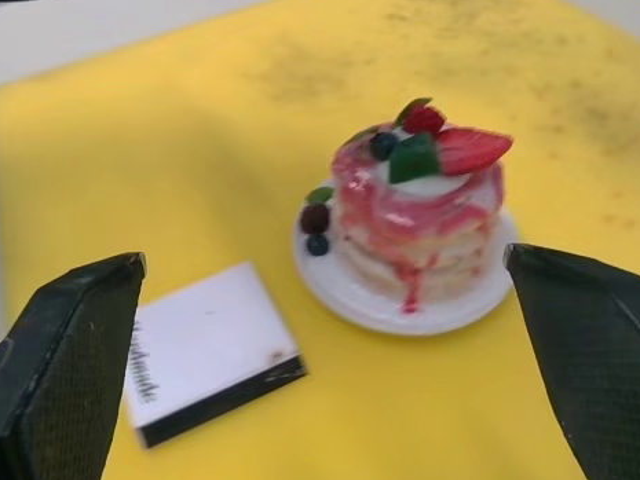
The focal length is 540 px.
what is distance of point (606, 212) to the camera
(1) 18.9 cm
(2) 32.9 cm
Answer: (2)
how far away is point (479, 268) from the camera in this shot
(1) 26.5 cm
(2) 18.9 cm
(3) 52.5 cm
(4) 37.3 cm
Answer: (1)
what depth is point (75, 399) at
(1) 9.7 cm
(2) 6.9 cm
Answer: (2)
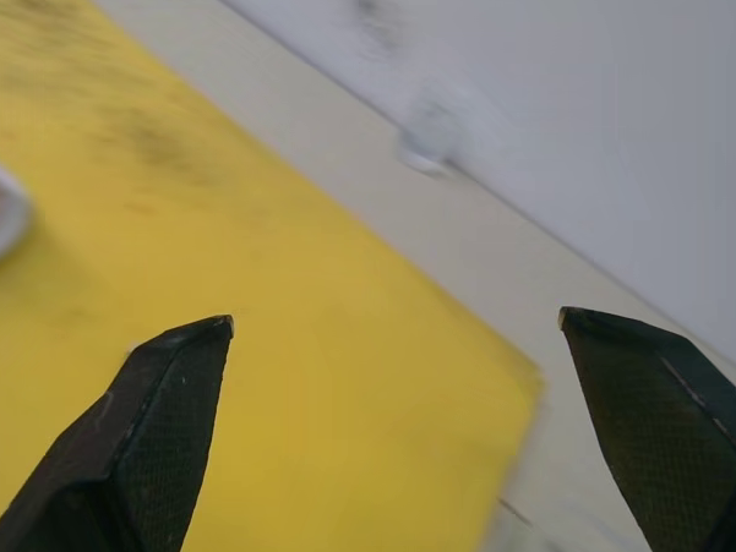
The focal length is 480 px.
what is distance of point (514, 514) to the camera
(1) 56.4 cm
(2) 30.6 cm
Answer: (2)
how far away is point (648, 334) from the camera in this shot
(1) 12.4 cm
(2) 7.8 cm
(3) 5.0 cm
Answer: (2)
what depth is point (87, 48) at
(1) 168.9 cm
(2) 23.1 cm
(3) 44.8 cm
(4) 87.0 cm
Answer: (3)
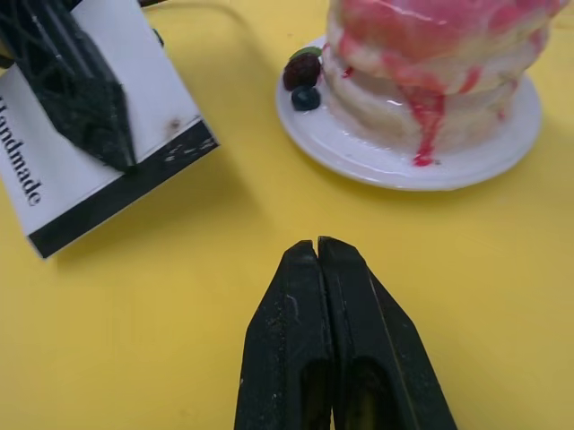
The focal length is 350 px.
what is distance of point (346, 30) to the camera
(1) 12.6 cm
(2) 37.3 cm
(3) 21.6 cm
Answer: (1)
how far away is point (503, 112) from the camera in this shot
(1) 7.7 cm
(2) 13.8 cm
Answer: (2)
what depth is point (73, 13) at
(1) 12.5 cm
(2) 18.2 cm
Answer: (1)
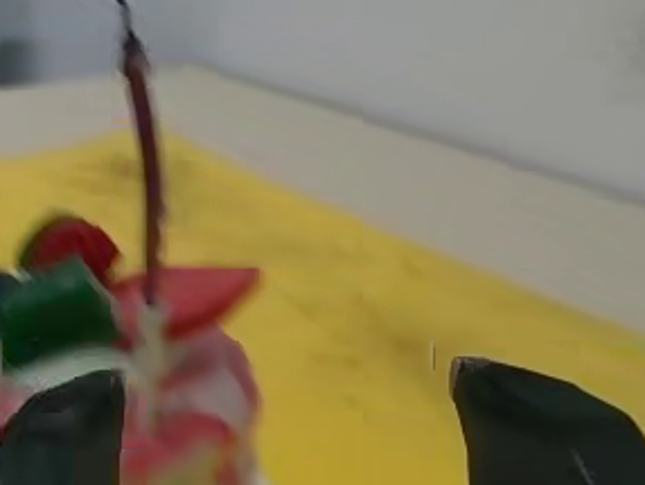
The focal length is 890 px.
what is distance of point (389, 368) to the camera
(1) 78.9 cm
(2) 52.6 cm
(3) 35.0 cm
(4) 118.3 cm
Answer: (3)
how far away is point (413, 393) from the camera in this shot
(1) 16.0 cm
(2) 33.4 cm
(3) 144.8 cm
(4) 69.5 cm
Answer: (2)
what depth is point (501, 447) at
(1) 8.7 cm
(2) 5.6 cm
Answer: (1)
